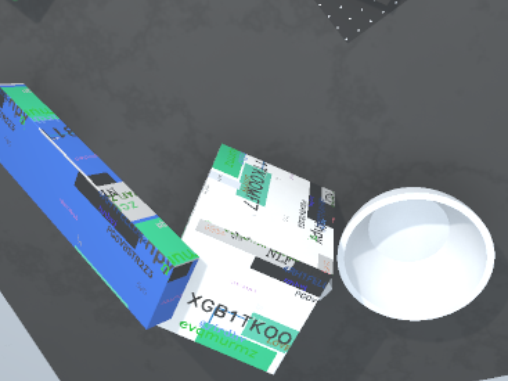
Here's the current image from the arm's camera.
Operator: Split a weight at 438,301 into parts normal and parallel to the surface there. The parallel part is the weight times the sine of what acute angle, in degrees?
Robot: 74 deg
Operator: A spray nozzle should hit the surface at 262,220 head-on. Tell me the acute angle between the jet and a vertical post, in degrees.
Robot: 90 deg
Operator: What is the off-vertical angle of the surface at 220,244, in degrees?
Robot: 90 deg
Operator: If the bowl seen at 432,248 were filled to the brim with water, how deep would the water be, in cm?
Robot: 4.1 centimeters
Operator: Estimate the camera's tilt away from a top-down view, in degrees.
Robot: 29 deg
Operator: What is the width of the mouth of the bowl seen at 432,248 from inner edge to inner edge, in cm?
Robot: 9.7 centimeters
